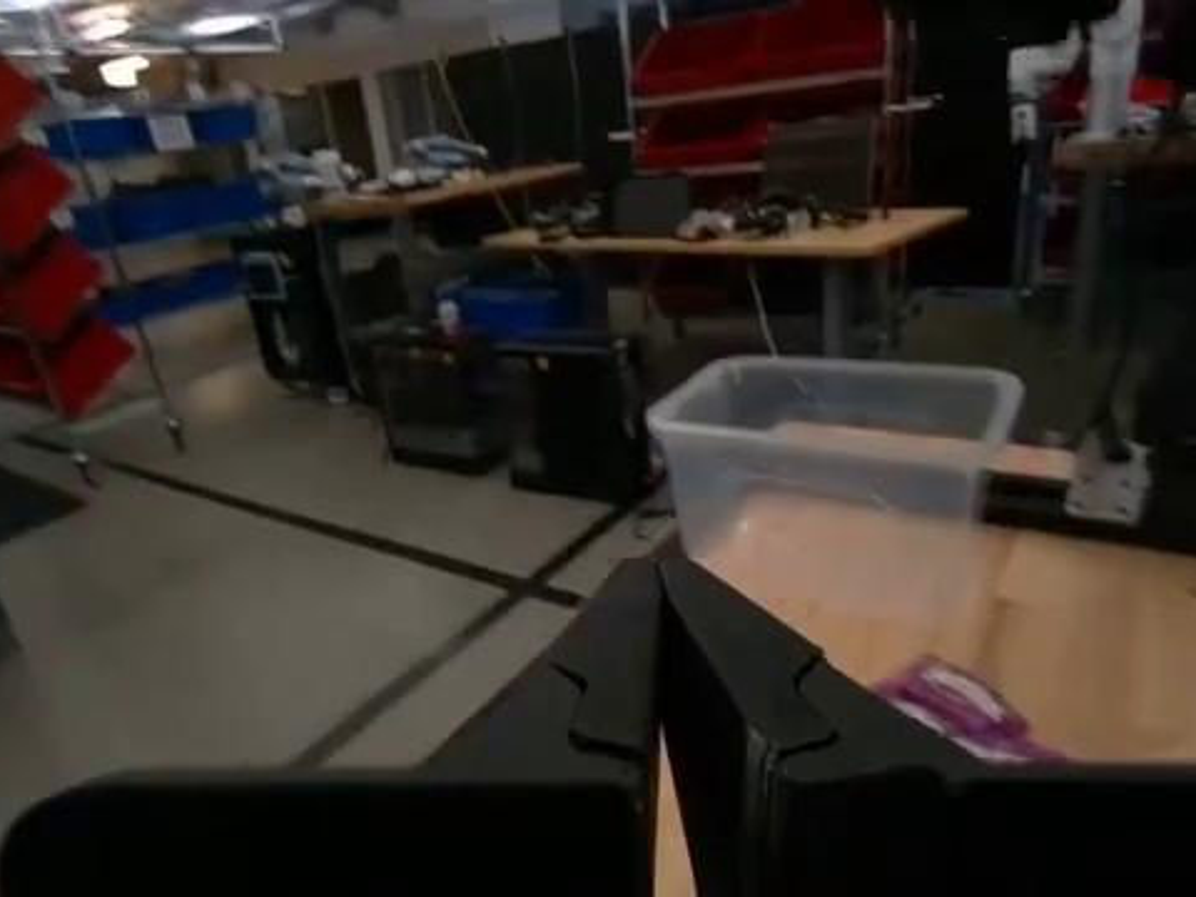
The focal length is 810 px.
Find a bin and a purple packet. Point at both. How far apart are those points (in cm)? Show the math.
Bin: at (830, 452), depth ≈ 55.2 cm
Purple packet: at (935, 686), depth ≈ 51.1 cm
Difference in the image plane ≈ 15.9 cm
Depth difference = 55.2 - 51.1 = 4.1 cm
Straight-line distance = sqrt(difference in the image plane^2 + depth difference^2) = sqrt(15.9^2 + 4.1^2) = 16.4 cm
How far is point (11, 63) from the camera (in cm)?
312.9
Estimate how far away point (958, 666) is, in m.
0.524
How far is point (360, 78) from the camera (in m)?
4.825
